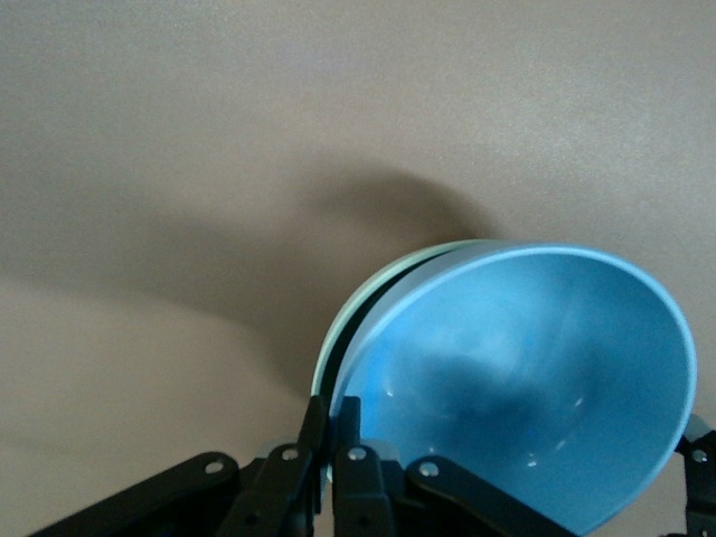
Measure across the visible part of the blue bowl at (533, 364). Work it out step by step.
Real span ≈ 12.5 cm
Opposite edges: (354, 298), (683, 430)
Span in the image = √((683 - 354)² + (430 - 298)²) = 354 px
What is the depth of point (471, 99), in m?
0.189
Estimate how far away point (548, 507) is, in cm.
17.5
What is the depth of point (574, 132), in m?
0.195
